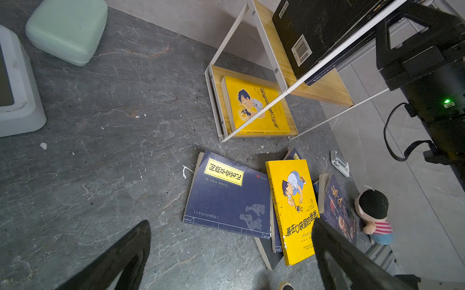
[request] which direction does the navy book at (x=230, y=195) need to be dragged to reach the mint green case at (x=65, y=25), right or left?
[reply] left
[request] Toward which side edge of the image should the yellow book at (x=293, y=193) be moved to line up with the gripper?
[reply] left
[request] For moving the mint green case at (x=65, y=25) to the yellow book at (x=293, y=193), state the direction in the image: up or down.
[reply] down
